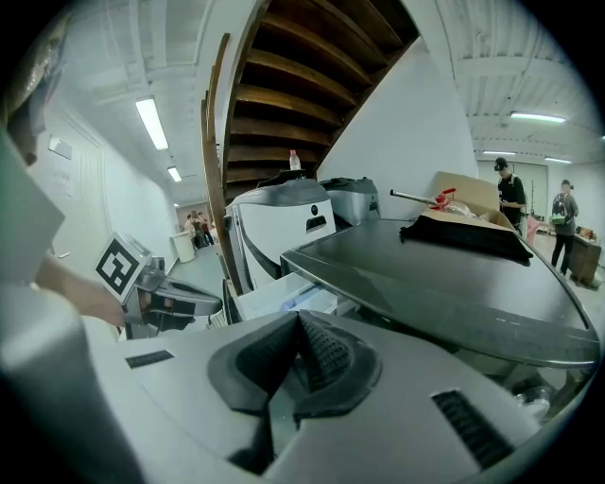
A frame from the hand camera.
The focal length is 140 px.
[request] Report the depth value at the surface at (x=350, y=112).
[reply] 120cm.
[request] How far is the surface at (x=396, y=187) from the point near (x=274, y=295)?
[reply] 152cm.
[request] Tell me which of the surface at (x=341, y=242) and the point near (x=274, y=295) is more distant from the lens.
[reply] The surface at (x=341, y=242).
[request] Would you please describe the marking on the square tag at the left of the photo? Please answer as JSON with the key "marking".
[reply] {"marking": "black and white blocky pattern, like a fiducial marker"}
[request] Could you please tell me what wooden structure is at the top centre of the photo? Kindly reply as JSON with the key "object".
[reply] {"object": "staircase"}
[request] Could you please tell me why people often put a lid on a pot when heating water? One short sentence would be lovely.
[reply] A lid traps heat, so the water boils sooner.
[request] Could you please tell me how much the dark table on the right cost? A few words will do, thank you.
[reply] Sorry, the photo can't show that.
